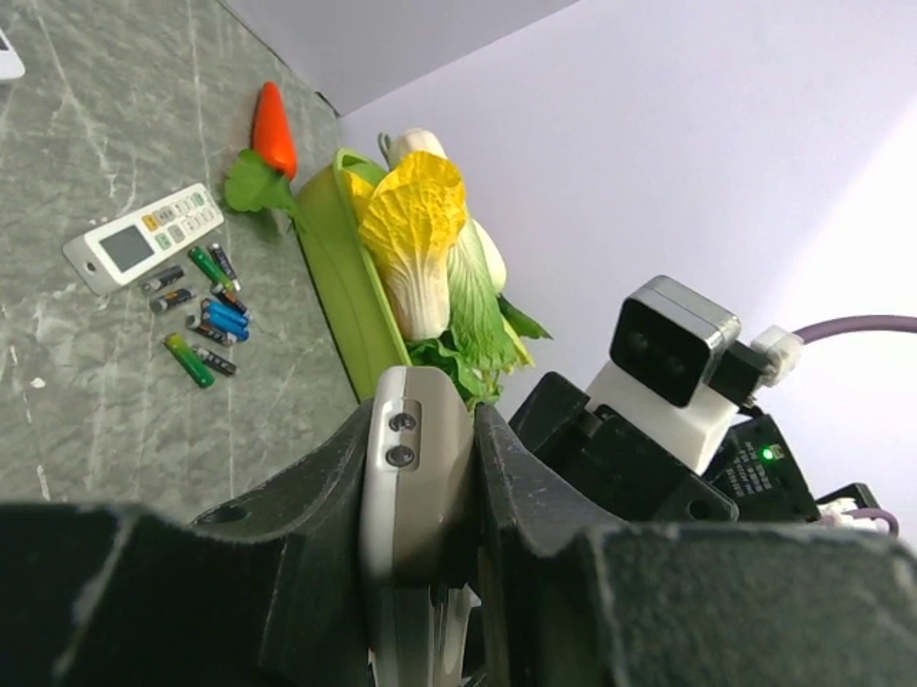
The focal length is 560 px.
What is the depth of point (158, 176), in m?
0.43
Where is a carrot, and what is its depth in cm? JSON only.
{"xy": [272, 139], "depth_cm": 57.0}
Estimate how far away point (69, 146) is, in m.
0.35
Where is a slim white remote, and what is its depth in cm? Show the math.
Pixel: (122, 249)
Opposite edges: (132, 213), (159, 264)
Apparent span = √((159 - 132)² + (264 - 213)²) = 58 px
Physical span ≈ 3.5 cm
Distance = focal length · physical span / apparent span = 560 · 3.5 / 58 = 33.8 cm
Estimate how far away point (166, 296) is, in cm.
38.1
